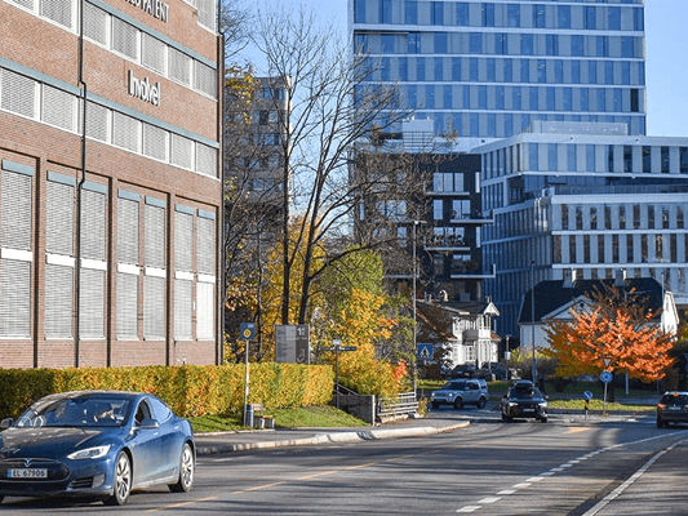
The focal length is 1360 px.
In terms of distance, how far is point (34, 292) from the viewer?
130 feet

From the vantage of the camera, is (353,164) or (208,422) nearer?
(208,422)

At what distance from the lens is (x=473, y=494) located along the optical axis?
19.1 meters

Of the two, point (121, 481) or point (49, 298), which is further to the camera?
point (49, 298)

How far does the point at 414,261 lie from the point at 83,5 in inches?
925

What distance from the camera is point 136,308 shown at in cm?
4724

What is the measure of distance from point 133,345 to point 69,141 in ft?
27.6

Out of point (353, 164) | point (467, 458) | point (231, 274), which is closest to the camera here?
point (467, 458)

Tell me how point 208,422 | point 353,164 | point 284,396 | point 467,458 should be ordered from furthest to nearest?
point 353,164 → point 284,396 → point 208,422 → point 467,458

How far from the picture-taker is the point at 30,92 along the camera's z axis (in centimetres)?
3917

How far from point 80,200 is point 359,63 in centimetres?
1537

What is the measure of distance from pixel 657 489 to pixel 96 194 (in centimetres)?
2728

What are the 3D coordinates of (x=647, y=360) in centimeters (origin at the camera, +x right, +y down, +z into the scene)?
(1696, 574, 7590)

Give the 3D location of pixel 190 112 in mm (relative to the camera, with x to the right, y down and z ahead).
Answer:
(-5892, -5570, 51970)

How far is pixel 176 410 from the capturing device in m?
37.4

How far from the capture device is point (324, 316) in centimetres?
6681

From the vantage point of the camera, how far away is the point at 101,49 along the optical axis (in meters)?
44.1

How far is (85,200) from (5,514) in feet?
94.0

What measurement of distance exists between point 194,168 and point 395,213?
29.3ft

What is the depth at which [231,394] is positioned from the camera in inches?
1617

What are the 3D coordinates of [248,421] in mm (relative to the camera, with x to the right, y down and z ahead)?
(-2781, 4754, 39455)

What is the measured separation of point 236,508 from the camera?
16.2 m

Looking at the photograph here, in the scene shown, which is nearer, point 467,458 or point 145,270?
point 467,458
